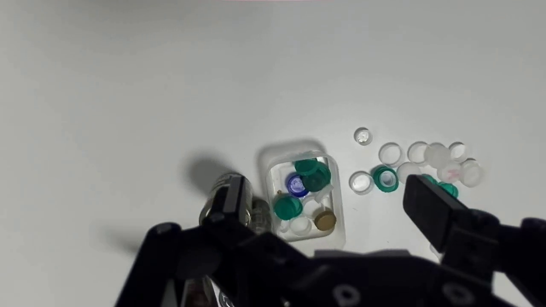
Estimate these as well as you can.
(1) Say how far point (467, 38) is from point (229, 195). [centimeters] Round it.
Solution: ~50 cm
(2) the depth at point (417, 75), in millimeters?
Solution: Approximately 472 mm.
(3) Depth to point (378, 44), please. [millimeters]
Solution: Close to 458 mm.
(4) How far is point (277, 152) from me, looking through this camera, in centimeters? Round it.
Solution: 50 cm.
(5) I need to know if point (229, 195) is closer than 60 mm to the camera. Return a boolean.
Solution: false
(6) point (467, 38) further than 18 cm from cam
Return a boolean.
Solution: true
